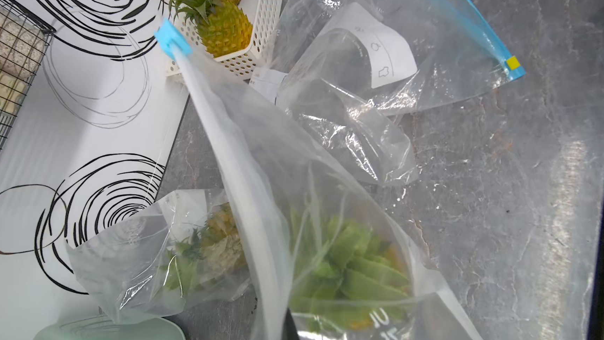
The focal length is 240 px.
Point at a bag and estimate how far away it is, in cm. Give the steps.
Pixel: (166, 260)
Opposite edges: (144, 209), (172, 314)
Apparent span = √((172 - 144)² + (314 - 209)²) = 109 px
Actual span ≈ 15.0 cm
Depth = focal length · actual span / apparent span = 240 · 15.0 / 109 = 33.0 cm
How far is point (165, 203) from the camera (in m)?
0.357
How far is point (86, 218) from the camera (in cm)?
50.6
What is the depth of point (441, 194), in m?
0.301
